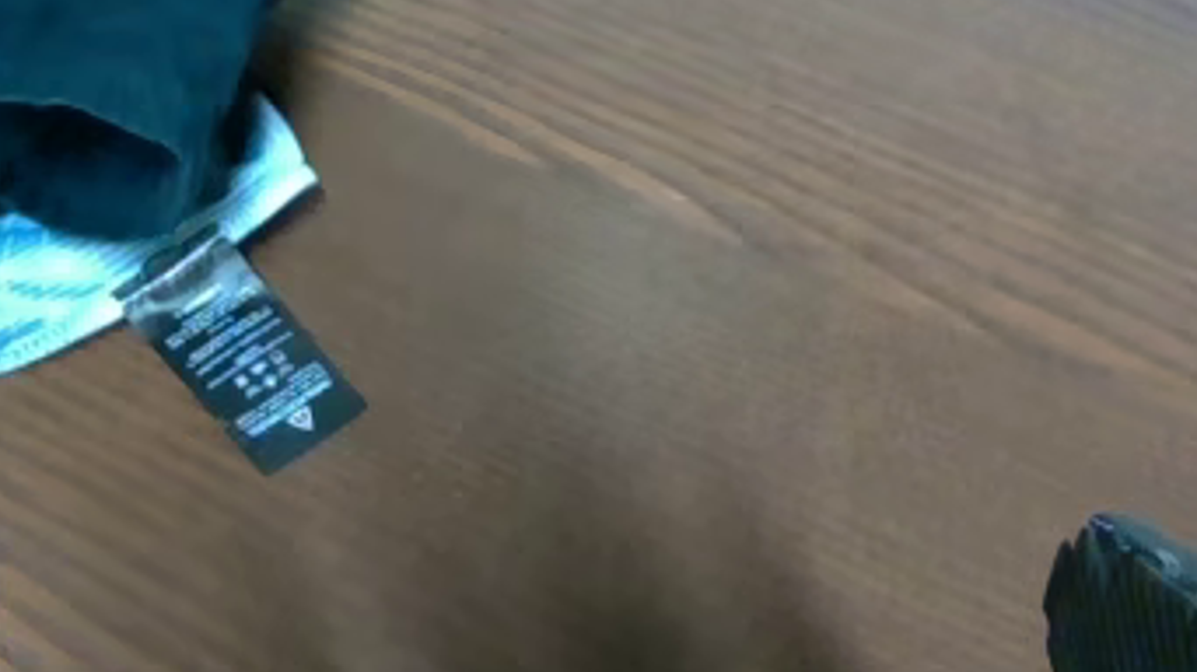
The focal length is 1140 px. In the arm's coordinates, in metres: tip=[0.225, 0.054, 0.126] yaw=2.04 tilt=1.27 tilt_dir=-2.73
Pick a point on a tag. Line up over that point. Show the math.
Tag: at (250, 369)
Spot straight below the gripper: below the image
Offset right in the image ≈ -0.041 m
Offset up in the image ≈ 0.117 m
Image right, in the arm's axes = (cos(yaw), sin(yaw)) = (cos(2.04), sin(2.04)) = (-0.452, 0.892)
Image up, in the arm's axes = (-sin(yaw), cos(yaw)) = (-0.892, -0.452)
Move = offset right × image right + offset up × image up = -0.041 × (-0.452, 0.892) + 0.117 × (-0.892, -0.452) = (-0.086, -0.089) m
Target = tip + move = (0.225, 0.054) + (-0.086, -0.089) = (0.139, -0.035) m
Distance to move = √((-0.086)² + (-0.089)²) = 0.124 m
Lined up before the move (within 0.02 m)? 0.124 ≥ 0.02, so no
